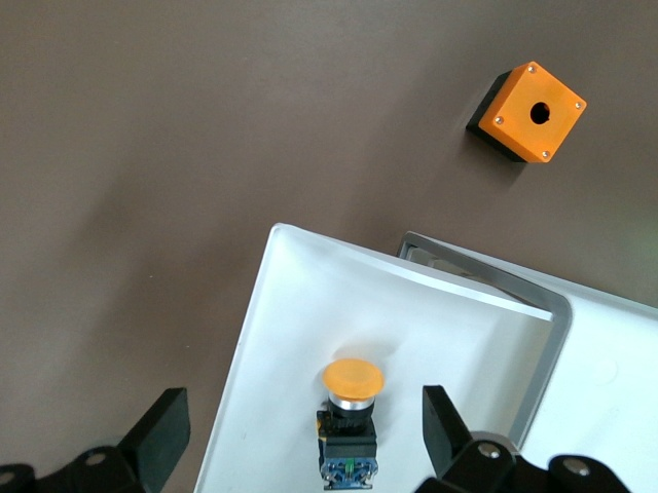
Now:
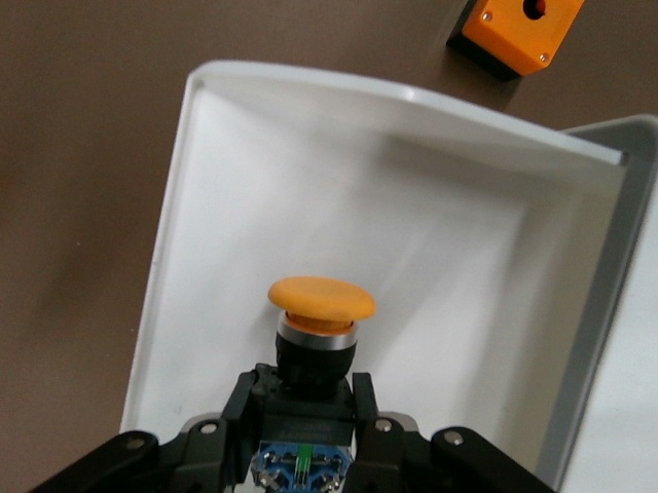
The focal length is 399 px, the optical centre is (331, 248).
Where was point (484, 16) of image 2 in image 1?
[497, 120]
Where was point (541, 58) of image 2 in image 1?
[543, 154]
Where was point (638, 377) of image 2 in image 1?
[551, 454]
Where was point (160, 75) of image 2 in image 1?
[226, 146]
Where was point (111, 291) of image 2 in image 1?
[174, 313]
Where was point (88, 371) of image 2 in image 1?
[151, 374]
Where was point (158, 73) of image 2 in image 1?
[225, 144]
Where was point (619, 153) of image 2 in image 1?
[550, 313]
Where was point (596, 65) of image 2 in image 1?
[598, 149]
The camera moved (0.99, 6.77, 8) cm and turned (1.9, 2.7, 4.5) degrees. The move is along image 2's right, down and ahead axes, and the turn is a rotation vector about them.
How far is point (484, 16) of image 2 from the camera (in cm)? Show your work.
In image 1: (497, 120)
Lens distortion: small
Without the rotation = (497, 120) rotated by (-1.9, -2.7, -4.5) degrees = (464, 125)
Shift in y = 125 - 16 = 109 px
Pixels from centre = 125 - 248 = -123 px
Depth = (focal length * move down - pixels from centre * move ahead) / shift = (399 * 6.77 - (-123) * 8) / 109 = (2701.23 - (-984)) / 109 = 3685.23 / 109 = 33.8 cm
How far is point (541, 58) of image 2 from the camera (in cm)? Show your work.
In image 1: (543, 154)
Lens distortion: small
Without the rotation = (543, 154) rotated by (-1.9, -2.7, -4.5) degrees = (511, 155)
Shift in y = 155 - 58 = 97 px
Pixels from centre = 155 - 248 = -93 px
Depth = (focal length * move down - pixels from centre * move ahead) / shift = (399 * 6.77 - (-93) * 8) / 97 = (2701.23 - (-744)) / 97 = 3445.23 / 97 = 35.5 cm
